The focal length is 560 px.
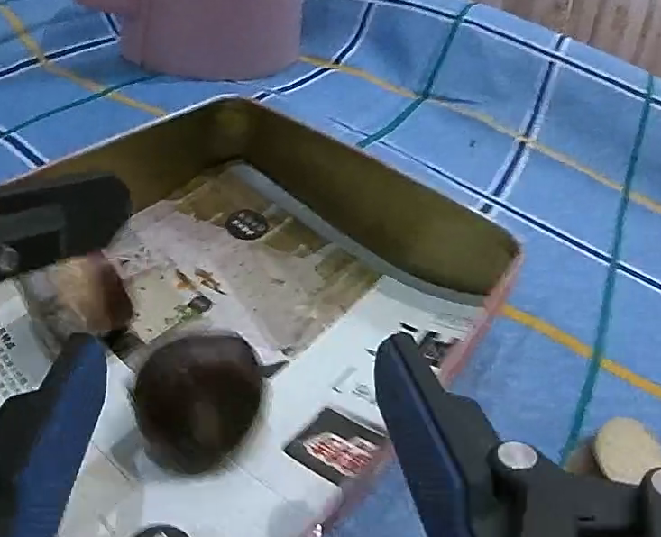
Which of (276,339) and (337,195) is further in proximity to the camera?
(337,195)

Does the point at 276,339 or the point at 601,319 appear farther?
the point at 601,319

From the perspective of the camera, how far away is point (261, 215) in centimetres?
24.5

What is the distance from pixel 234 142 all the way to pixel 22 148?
115mm

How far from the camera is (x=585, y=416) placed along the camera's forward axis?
0.19m

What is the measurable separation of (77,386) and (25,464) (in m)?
0.03

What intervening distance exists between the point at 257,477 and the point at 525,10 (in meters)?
1.37

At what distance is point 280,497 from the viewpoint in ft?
0.50

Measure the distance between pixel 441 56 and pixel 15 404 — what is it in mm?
369

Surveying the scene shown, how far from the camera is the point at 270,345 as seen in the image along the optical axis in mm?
195

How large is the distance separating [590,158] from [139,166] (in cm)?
28.1

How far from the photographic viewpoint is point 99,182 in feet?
0.36

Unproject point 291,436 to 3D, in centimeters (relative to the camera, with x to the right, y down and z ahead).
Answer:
(-1.1, 5.3, 16.8)

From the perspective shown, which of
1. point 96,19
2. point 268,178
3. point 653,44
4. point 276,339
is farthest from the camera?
point 653,44

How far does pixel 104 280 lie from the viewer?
162 millimetres

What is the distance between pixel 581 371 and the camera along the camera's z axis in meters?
0.21

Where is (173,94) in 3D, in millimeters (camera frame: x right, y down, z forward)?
(-97, -109, 326)

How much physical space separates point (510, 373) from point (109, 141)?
177 millimetres

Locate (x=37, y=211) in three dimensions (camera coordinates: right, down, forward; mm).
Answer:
(-56, -10, 95)

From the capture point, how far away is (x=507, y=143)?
13.39 inches

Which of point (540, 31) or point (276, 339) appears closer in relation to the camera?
point (276, 339)

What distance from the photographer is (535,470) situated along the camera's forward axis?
0.260 feet

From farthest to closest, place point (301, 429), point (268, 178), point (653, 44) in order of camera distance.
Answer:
point (653, 44)
point (268, 178)
point (301, 429)
